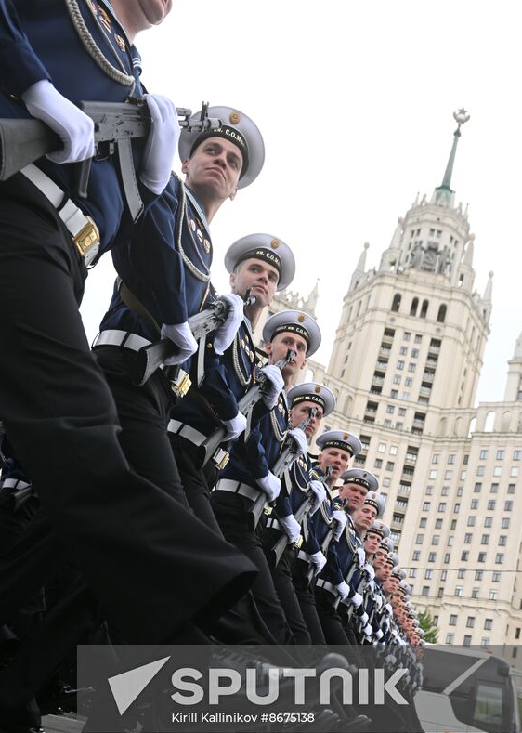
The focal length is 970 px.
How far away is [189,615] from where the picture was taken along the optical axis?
2335 millimetres

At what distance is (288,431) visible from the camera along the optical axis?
6512 millimetres

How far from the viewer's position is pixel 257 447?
5.81 metres

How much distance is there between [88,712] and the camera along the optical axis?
3750 millimetres

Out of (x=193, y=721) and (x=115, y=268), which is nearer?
(x=193, y=721)

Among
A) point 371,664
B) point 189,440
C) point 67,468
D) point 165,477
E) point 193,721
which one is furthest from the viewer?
point 371,664

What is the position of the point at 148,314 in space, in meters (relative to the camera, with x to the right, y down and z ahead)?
(-0.47, -0.22, 4.05)

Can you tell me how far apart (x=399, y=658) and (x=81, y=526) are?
41.3 ft

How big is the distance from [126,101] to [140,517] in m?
1.43

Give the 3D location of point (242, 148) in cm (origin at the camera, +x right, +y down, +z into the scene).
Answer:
(-10, -119, 527)

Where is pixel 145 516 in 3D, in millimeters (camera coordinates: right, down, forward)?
(-282, 364, 2371)

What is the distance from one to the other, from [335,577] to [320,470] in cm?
111

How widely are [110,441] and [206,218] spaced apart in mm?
2585

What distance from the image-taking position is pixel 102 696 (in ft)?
11.2

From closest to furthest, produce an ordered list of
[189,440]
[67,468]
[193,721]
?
[67,468], [193,721], [189,440]

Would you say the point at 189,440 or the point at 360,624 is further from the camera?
the point at 360,624

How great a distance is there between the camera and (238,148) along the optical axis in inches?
206

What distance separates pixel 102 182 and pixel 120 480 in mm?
1103

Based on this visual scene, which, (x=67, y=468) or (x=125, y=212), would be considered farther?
(x=125, y=212)

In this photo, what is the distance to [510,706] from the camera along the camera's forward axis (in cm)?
2250

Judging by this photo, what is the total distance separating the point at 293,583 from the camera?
7.47m

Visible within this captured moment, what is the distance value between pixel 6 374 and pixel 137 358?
1.48 meters

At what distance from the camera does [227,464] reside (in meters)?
5.85
